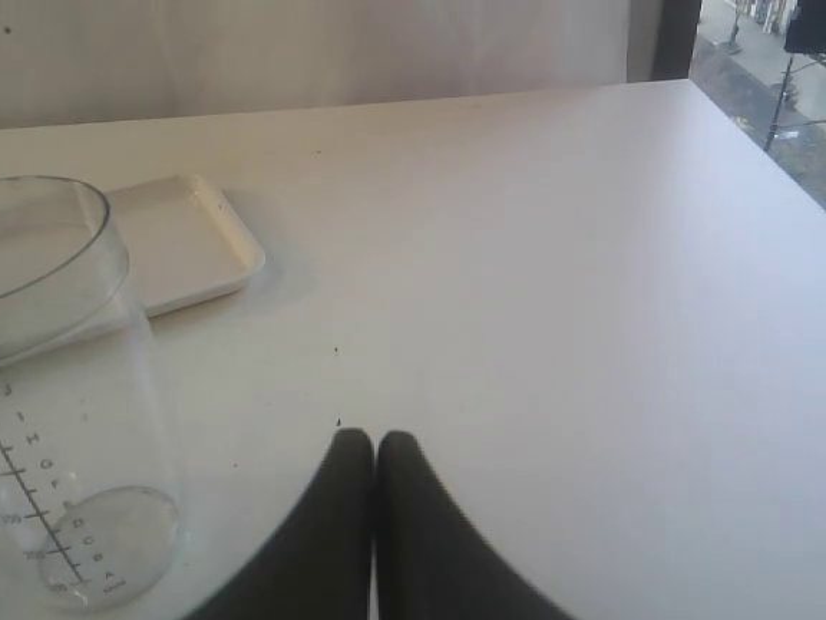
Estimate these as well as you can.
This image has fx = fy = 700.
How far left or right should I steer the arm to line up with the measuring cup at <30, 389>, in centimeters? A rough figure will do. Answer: Just about 10 cm left.
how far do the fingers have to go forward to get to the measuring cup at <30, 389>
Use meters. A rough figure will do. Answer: Around 0.08 m to go.
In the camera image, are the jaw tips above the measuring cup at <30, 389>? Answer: No.
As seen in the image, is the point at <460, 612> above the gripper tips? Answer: No.
